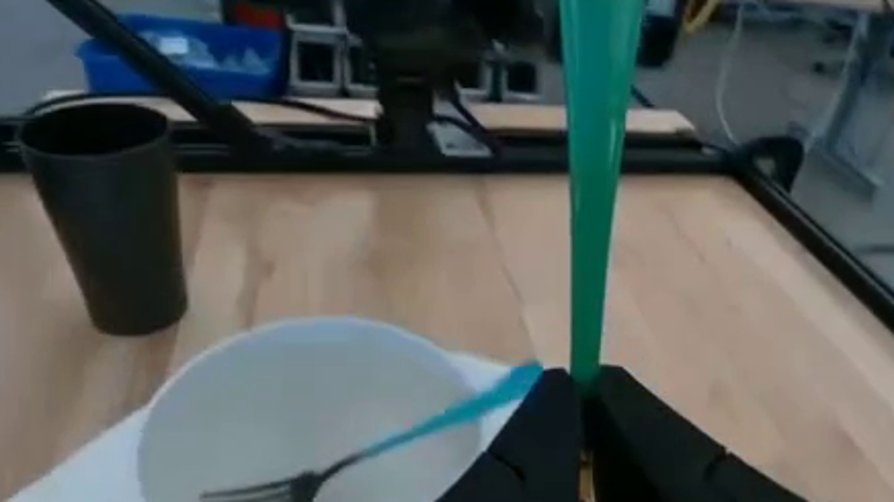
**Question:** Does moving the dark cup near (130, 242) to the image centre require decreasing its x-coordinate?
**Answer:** No

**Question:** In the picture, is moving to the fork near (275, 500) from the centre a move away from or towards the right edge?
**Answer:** Away from

